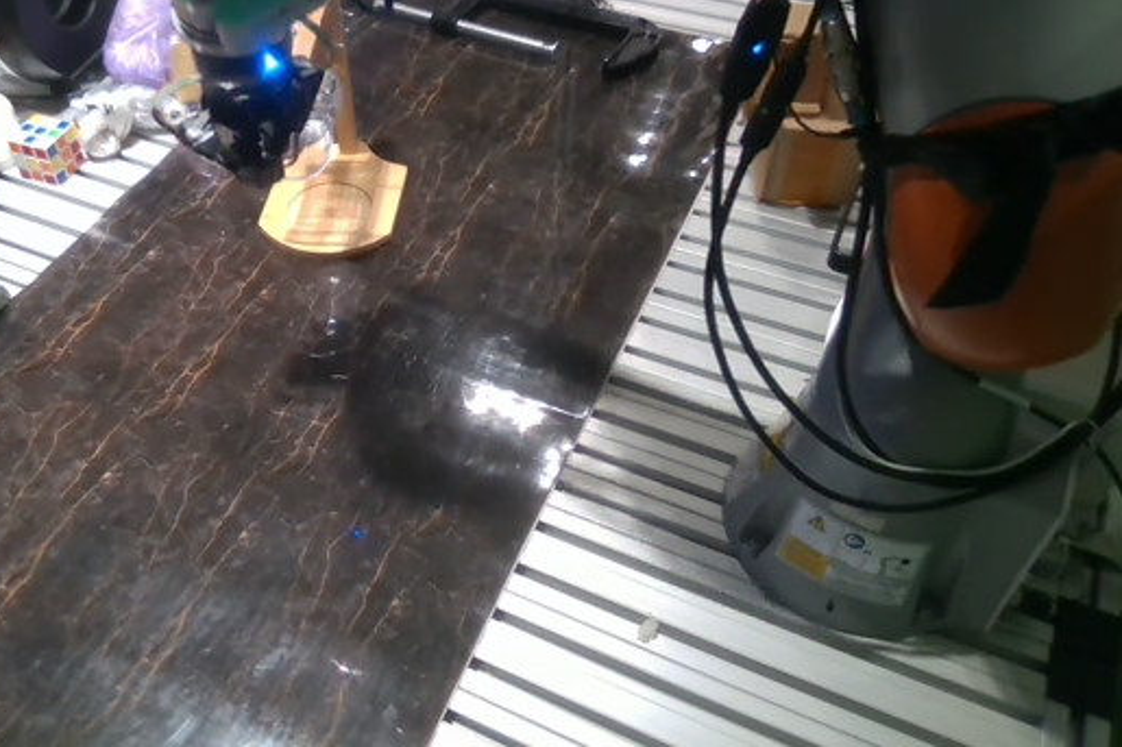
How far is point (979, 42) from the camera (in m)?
0.442
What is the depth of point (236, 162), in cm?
82.0
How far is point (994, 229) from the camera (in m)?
0.464
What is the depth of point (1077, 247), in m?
0.454
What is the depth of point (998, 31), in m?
0.436
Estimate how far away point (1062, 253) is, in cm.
45.6
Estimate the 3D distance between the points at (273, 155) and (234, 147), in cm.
3.6
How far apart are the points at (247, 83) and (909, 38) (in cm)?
45.1
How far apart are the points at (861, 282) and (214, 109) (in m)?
0.478
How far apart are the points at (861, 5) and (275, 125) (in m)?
0.467
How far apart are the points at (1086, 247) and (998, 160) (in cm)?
5.6
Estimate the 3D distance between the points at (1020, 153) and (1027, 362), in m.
0.103
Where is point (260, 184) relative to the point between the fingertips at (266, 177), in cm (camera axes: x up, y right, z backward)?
-0.8, -0.4, 1.3
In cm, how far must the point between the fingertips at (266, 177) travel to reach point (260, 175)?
2.7
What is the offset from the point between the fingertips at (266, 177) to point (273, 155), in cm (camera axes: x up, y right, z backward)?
1.3, 1.0, 3.0
